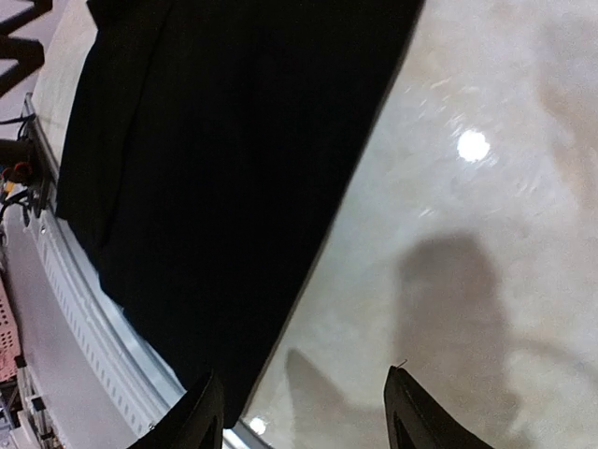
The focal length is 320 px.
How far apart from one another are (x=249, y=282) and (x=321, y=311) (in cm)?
3.9

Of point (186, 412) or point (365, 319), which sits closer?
point (186, 412)

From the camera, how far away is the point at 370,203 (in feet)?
0.412

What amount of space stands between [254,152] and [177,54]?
10.3cm

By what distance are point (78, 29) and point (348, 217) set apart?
438mm

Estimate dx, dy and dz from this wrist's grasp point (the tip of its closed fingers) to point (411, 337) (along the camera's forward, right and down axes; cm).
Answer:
(2.5, 4.4, -0.7)

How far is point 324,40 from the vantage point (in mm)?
130

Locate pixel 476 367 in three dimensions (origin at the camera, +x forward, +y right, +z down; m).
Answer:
(0.105, 0.070, 0.057)

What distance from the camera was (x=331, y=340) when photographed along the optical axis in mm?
135

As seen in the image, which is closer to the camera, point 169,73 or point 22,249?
point 169,73

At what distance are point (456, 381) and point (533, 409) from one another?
0.126 feet

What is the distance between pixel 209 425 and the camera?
0.251 ft

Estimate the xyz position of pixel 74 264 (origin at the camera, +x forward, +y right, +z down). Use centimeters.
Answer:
(26.2, -22.6, 4.1)

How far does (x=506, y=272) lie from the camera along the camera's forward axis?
0.100 metres

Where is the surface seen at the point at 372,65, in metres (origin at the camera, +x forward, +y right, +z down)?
(0.121, 0.030, -0.066)

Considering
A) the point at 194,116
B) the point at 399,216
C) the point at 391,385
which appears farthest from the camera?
the point at 194,116

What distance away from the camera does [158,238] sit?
0.188 m

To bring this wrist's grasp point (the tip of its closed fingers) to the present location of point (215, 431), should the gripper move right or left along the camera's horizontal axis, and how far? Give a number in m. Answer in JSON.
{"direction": "left", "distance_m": 0.027}

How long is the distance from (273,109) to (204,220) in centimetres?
6.9

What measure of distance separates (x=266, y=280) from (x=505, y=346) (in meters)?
0.109

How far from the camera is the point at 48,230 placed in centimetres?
30.4

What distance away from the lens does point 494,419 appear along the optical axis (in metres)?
0.099

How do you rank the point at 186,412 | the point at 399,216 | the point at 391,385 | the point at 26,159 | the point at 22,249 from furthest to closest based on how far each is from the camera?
the point at 22,249 > the point at 26,159 > the point at 399,216 > the point at 391,385 > the point at 186,412

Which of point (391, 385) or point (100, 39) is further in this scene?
point (100, 39)

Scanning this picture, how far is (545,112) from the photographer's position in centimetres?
9.0

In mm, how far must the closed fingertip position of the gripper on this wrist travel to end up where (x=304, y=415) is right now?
66

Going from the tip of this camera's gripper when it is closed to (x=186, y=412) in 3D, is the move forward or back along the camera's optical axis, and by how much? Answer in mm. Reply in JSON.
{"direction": "back", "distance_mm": 27}
